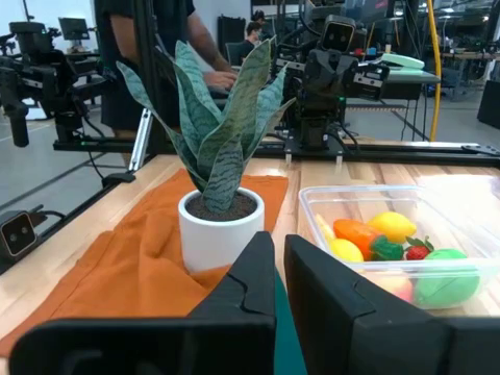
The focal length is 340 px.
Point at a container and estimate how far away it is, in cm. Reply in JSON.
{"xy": [436, 284], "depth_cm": 28.6}
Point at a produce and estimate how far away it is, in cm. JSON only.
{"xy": [391, 223], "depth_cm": 39.9}
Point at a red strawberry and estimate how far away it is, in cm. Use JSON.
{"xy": [419, 250], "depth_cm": 35.3}
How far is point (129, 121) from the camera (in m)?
0.858
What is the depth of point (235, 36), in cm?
480.2
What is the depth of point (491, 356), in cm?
3.8
